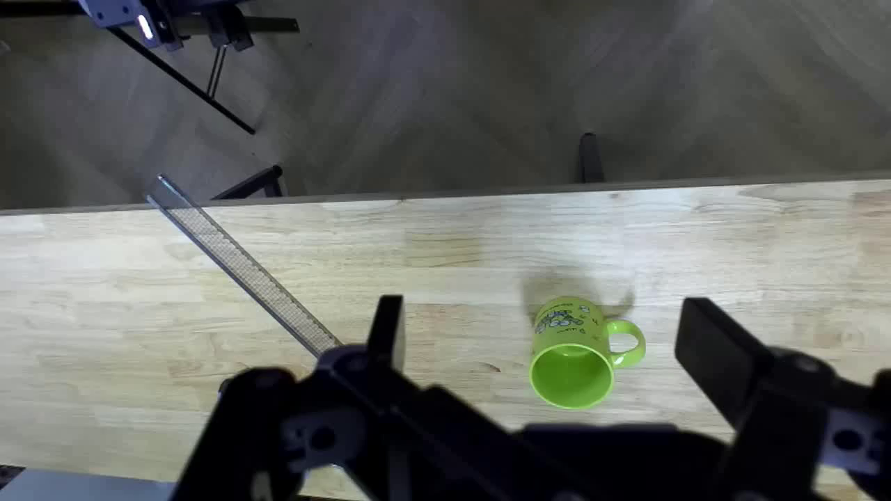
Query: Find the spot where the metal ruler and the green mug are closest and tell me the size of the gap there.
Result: 26.9 centimeters
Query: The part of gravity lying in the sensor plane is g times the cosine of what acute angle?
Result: 62 degrees
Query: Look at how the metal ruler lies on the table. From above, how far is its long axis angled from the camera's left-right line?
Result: 45 degrees
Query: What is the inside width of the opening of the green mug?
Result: 8.1 centimeters
